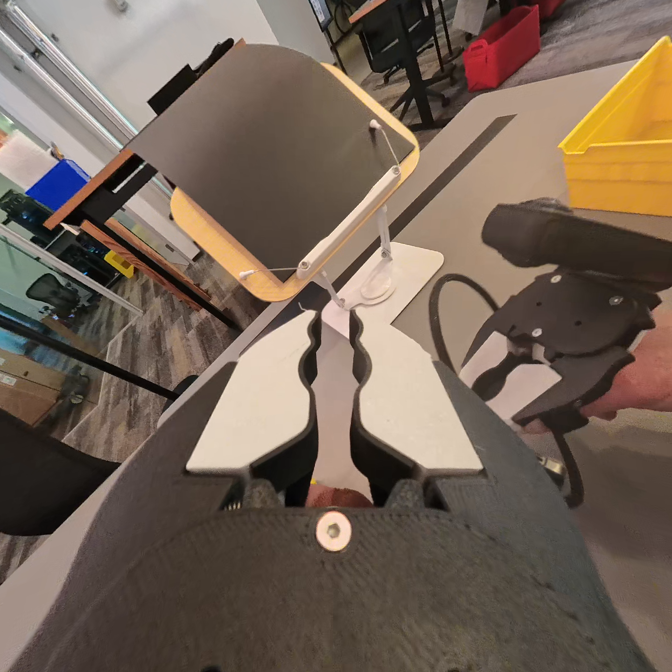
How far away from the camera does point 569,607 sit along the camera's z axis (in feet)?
0.14

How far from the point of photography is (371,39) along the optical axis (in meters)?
2.41

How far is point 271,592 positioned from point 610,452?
348 mm

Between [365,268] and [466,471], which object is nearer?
[466,471]

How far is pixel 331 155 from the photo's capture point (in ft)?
1.36

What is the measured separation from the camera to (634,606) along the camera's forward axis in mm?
209

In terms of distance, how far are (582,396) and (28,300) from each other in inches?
281.42

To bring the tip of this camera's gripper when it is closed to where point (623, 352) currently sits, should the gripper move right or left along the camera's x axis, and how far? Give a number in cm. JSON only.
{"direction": "right", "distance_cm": 15.8}

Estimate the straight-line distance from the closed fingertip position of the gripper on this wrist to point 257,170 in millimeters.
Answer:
375

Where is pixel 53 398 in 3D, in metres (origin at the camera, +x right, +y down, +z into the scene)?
(-2.830, 0.622, 2.823)

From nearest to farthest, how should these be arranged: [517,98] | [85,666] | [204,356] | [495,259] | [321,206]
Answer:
[85,666]
[321,206]
[495,259]
[517,98]
[204,356]

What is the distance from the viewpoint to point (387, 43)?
7.994 ft

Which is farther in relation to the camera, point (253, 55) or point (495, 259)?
point (253, 55)

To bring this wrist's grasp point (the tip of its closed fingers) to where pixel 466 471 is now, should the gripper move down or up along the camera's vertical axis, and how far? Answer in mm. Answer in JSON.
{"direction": "down", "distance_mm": 40}

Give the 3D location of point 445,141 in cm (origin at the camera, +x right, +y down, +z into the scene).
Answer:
(28.0, -49.7, 72.2)

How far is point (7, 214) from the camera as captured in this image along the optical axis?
4711 millimetres

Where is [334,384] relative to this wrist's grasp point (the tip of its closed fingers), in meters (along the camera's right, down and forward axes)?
(-0.004, 0.093, 0.334)

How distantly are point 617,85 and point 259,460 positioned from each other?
606 millimetres

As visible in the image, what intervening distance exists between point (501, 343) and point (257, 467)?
0.21 metres

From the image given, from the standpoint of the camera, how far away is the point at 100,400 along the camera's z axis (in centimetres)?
278.8

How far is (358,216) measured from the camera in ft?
1.28

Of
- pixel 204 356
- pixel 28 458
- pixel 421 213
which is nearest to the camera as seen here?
pixel 421 213

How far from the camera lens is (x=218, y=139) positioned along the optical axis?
0.43 m

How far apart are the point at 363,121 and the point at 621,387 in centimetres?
45.3

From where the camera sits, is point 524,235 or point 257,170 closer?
point 524,235

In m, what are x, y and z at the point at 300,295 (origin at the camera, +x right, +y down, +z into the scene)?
(-0.086, -0.099, 0.684)

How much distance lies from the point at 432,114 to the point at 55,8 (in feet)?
12.33
